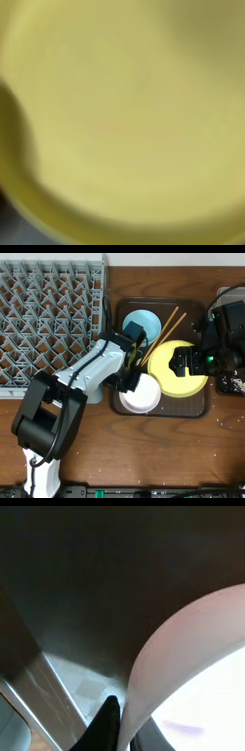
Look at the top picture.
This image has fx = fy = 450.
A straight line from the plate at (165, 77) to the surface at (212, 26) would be 0.033 m long.
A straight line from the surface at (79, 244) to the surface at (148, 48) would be 0.113 m long.
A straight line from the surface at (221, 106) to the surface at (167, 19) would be 0.053 m long.
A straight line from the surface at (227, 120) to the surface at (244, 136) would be 0.012 m long.
